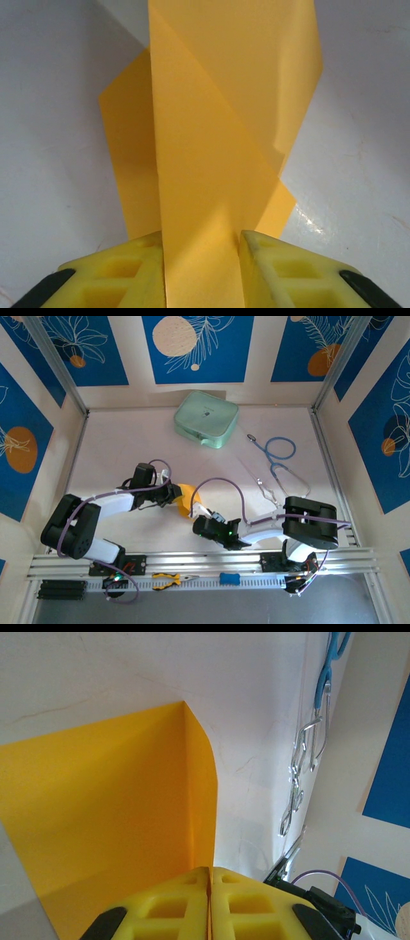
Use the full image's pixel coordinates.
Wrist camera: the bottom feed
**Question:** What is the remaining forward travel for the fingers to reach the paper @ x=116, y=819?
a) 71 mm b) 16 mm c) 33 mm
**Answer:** c

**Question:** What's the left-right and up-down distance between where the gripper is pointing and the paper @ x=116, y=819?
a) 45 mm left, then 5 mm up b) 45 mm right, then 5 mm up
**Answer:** a

